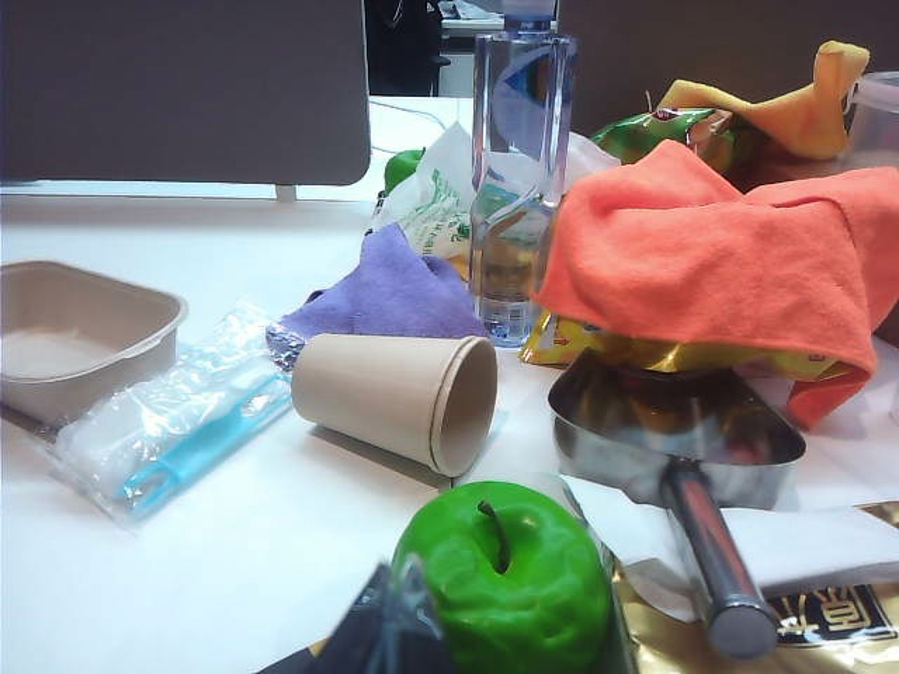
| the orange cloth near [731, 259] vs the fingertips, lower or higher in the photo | higher |
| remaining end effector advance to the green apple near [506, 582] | 0.063 metres |
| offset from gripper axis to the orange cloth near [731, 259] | right: 0.150 metres and down: 0.029 metres |
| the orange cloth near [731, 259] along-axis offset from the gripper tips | 0.261 metres |
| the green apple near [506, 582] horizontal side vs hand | right |
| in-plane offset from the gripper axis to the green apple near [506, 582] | right: 0.023 metres and down: 0.067 metres |
